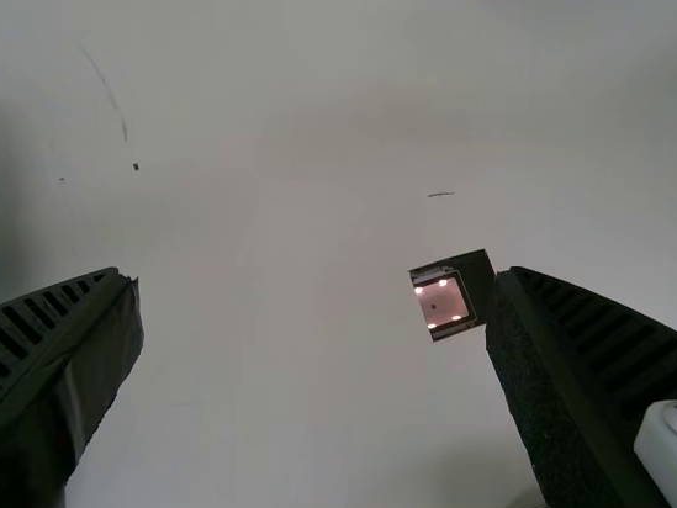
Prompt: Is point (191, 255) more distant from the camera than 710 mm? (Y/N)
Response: N

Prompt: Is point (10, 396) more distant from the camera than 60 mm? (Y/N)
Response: Y

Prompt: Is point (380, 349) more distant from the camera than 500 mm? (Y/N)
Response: N

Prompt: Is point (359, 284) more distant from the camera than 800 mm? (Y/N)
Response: N

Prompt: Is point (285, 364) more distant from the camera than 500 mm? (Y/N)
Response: N

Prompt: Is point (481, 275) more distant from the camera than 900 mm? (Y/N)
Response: N

